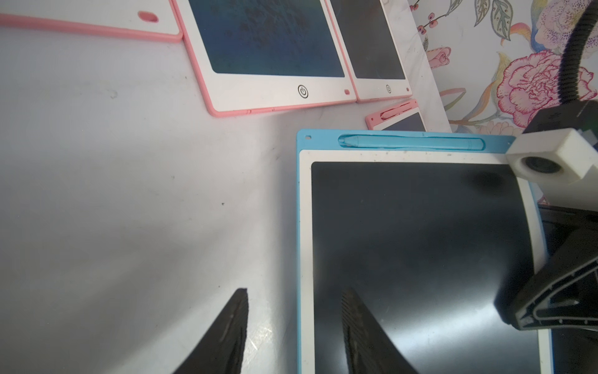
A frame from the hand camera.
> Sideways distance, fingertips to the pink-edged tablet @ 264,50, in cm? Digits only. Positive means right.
-2.8
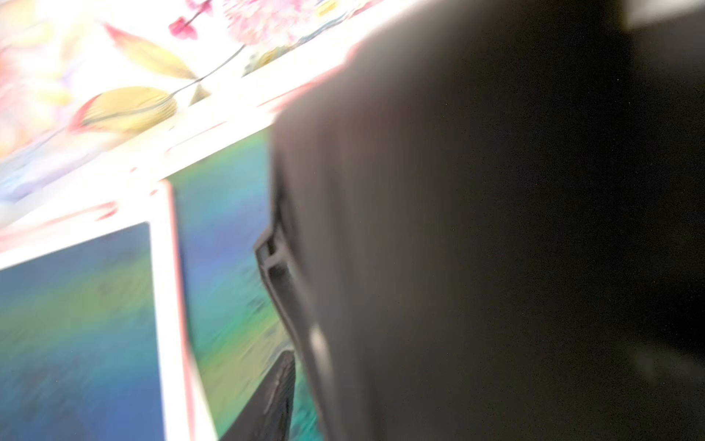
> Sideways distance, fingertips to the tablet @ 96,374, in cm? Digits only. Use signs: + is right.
-13.9
